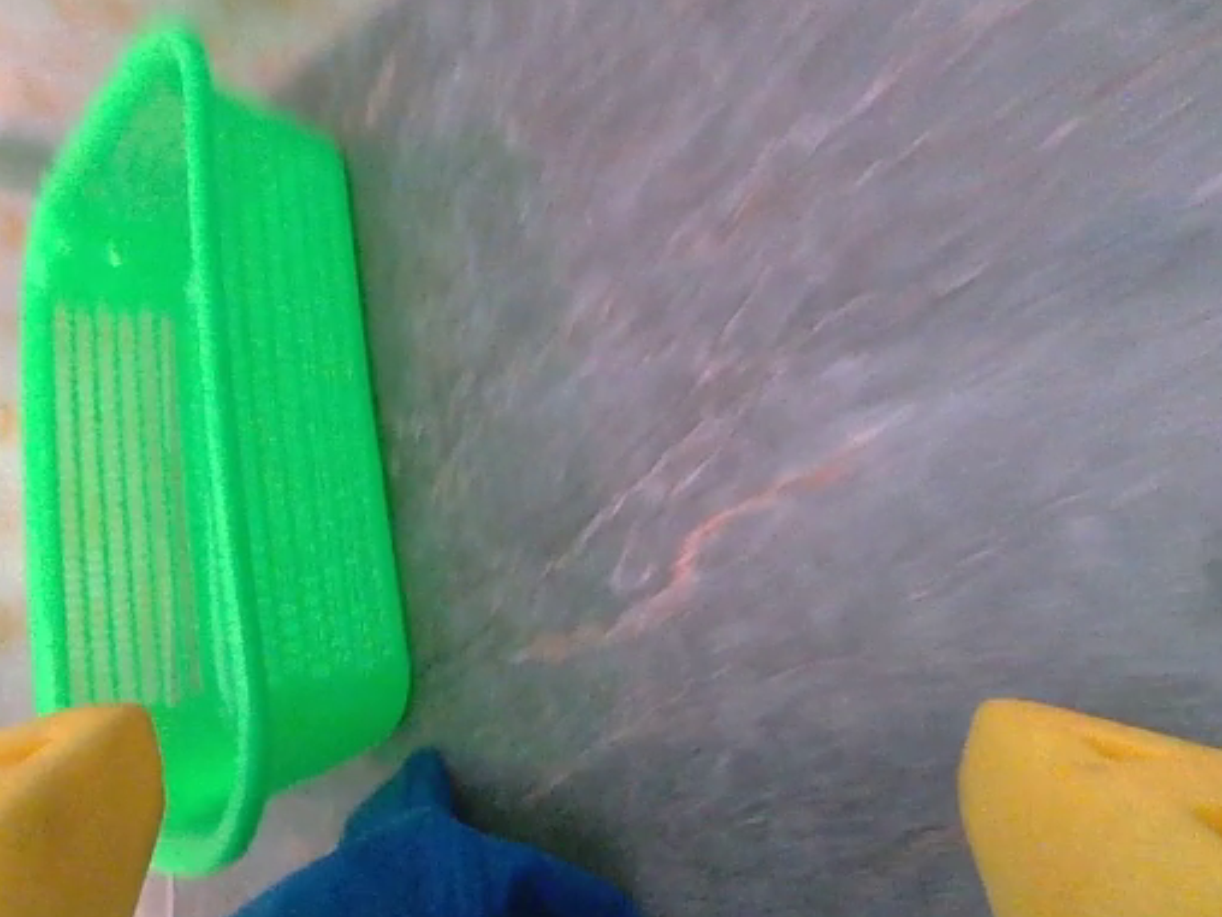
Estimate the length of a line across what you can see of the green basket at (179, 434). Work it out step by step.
Real span ≈ 36.1 cm
Edges: (138, 42), (244, 849)
Span in pixels = sqrt((244 - 138)^2 + (849 - 42)^2) = 814 px
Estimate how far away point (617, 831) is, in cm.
33.3
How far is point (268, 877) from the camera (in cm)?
51.6
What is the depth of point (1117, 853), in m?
0.07
